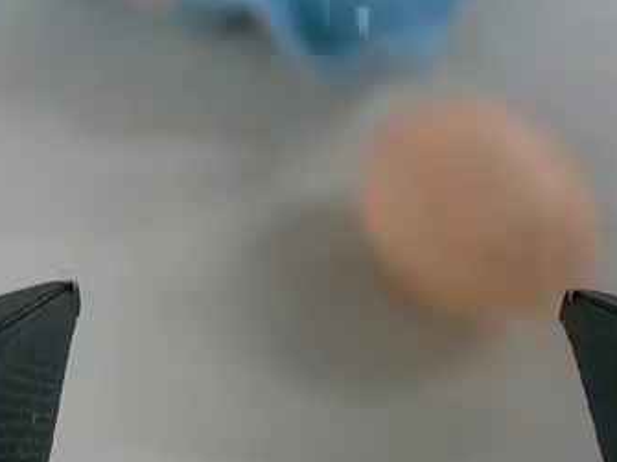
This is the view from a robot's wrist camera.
1. Tell me the distance from the viewpoint to the spot at (581, 238). Answer in mm. Leave out the unit.
134
2. Say the depth of the spot at (371, 227). Answer in mm. Leave out the unit.
143
3. In this picture, how far from the camera is the spot at (568, 207), in mm? Leave out the unit.
132
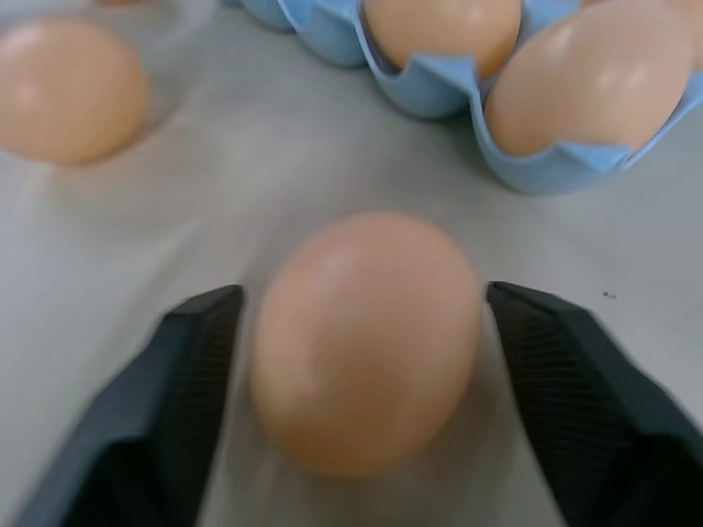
4. Tell me the distance from the viewpoint to the spot at (538, 159). Answer in mm. Leave out the unit.
106
5. Say the depth of the spot at (86, 57). Answer in mm. Leave out the unit.
124
6. In this picture, how far from the camera is the spot at (497, 115), in mm? Leave out the unit.
115
